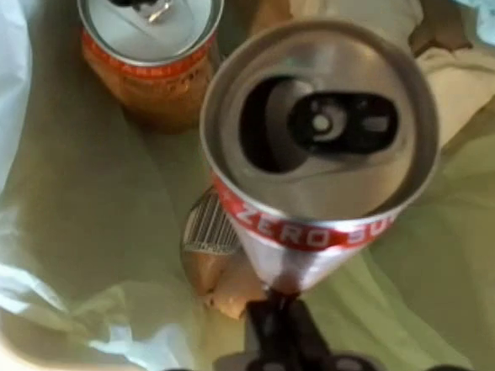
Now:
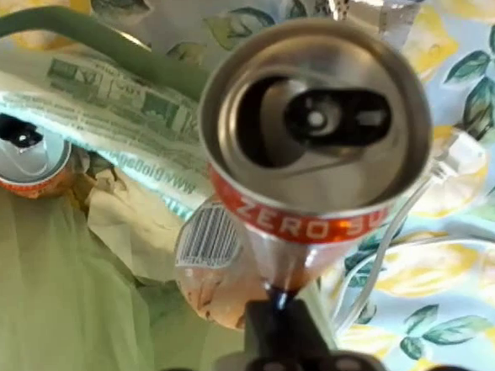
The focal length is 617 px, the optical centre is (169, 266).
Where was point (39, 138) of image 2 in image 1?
out of view
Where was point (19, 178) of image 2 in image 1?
[159, 55]
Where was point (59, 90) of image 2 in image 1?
out of view
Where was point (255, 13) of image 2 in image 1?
out of view
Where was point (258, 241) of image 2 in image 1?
moved
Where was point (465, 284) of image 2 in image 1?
out of view
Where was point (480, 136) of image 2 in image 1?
out of view
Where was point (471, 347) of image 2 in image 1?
out of view
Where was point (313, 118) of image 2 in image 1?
moved
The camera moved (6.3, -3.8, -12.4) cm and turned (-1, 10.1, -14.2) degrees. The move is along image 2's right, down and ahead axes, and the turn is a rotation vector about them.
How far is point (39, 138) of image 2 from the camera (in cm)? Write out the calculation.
Same point in image 1: out of view, so can't triangulate
Depth by eye ≈ 34.5 cm
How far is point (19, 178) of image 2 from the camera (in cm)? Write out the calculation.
Same point in image 1: (159, 55)
Lens distortion: small
Corrected for the turn = (159, 55) rotated by (1, -10.1, 14.2) degrees = (104, 31)
Shift in y = 31 - 178 = -147 px
Pixels from centre = 31 - 266 = -235 px
Depth = (focal length × move down - pixels from centre × move ahead) / shift = (617 × (-3.8) - (-235) × (-12.4)) / (-147) = (-2344.6 - 2914) / (-147) = -5258.6 / (-147) = 35.8 cm
